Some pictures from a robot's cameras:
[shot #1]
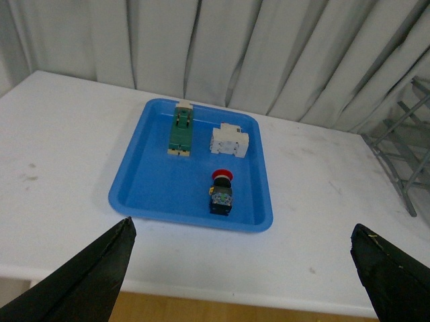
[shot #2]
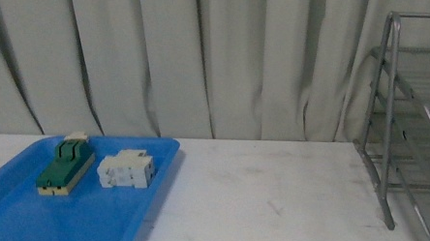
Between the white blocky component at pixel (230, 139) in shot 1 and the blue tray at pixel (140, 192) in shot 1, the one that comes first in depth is the blue tray.
